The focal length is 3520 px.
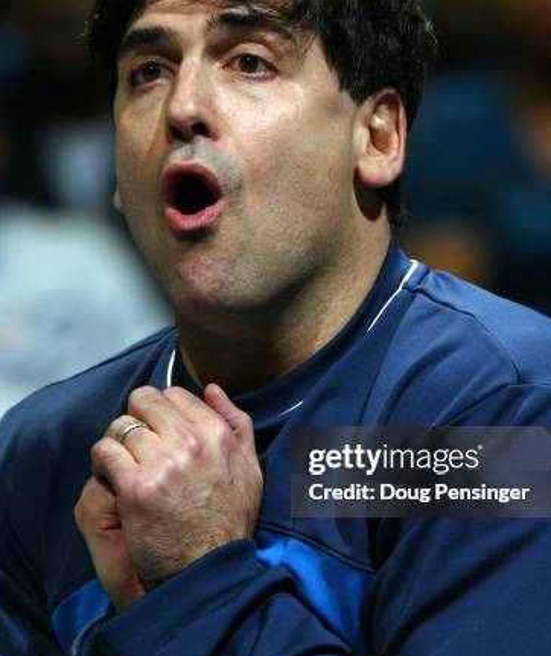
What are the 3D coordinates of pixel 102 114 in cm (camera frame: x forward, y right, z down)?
(869, -43, -53)

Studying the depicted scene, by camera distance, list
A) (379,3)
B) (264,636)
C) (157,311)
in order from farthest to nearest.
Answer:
(157,311), (379,3), (264,636)

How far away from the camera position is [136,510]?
358cm

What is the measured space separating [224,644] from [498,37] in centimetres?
536

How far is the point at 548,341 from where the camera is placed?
12.4 ft

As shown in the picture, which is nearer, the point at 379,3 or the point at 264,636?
the point at 264,636

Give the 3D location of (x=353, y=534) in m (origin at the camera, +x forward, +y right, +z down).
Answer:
(3.66, 0.08, 0.21)

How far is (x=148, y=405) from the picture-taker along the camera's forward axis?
3.80m

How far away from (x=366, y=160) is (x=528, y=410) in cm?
59

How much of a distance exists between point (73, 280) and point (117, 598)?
4.48 metres

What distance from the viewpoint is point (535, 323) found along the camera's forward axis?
387 cm

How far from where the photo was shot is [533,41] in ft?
27.8

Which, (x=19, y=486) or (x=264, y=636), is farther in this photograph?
(x=19, y=486)

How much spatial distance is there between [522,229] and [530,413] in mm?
4448

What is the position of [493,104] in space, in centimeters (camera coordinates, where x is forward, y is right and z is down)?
(827, 51, -53)

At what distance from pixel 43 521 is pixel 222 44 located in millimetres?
603

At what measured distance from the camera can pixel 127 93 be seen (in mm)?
4101

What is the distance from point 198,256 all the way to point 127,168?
22 cm

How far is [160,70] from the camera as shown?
13.2 ft

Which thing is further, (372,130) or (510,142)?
(510,142)

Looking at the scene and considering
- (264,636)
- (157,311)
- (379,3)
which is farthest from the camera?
(157,311)

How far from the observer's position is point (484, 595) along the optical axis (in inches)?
135

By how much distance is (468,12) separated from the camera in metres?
9.15
